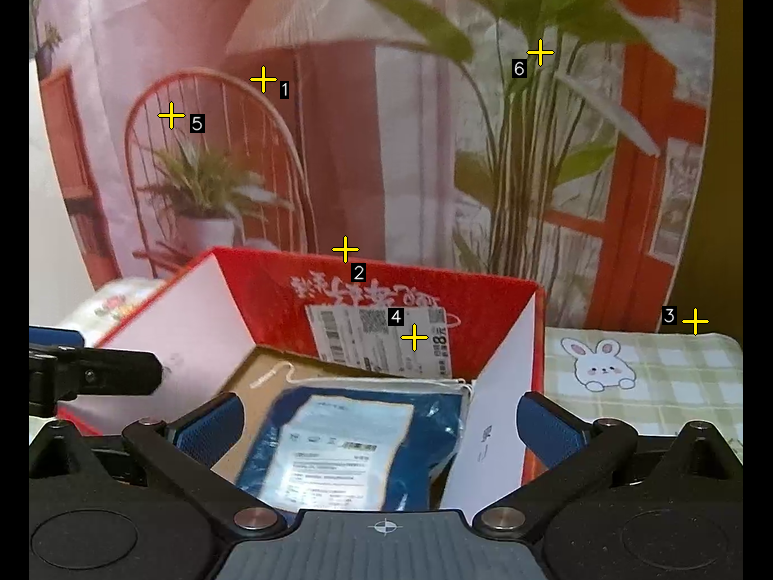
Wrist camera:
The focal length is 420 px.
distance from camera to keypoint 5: 59.4 centimetres
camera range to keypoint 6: 38.5 centimetres
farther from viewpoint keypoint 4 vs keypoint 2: keypoint 2
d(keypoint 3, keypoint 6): 40.1 centimetres
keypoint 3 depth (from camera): 46.1 centimetres
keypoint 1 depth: 51.3 centimetres
